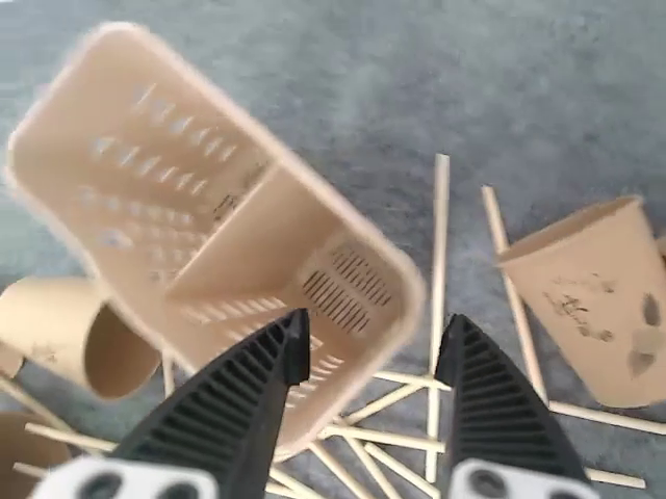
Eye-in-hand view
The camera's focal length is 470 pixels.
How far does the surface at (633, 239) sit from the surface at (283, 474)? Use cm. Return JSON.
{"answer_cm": 24.0}
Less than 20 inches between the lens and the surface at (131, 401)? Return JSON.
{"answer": true}
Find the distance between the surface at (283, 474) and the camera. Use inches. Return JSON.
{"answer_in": 11.8}
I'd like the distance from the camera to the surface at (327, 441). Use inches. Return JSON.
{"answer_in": 11.7}
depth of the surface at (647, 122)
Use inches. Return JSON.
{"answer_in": 10.7}
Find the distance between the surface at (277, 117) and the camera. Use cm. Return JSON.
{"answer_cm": 32.2}
